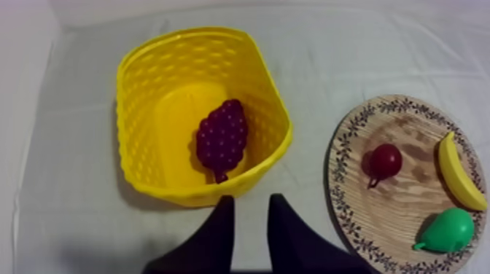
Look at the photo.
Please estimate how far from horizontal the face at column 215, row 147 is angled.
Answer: 13°.
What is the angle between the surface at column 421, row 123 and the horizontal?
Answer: 14°.
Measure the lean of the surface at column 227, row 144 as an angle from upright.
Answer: 69°.
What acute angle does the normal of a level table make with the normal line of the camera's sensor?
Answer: 27°.
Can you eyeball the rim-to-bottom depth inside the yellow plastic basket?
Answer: 11.2 centimetres.
